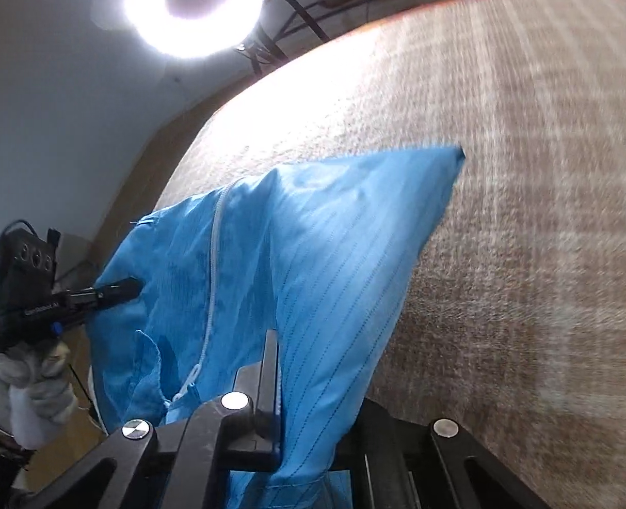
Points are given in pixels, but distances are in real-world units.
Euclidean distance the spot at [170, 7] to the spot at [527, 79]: 67 cm.
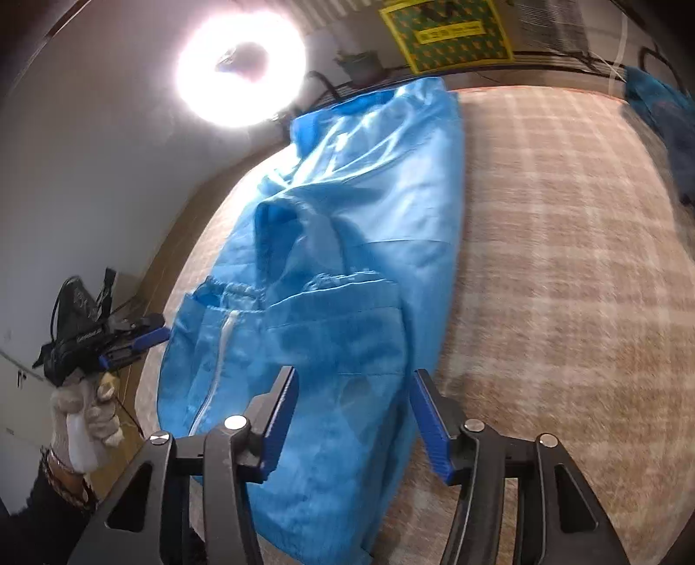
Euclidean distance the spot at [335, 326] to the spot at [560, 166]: 23 cm.
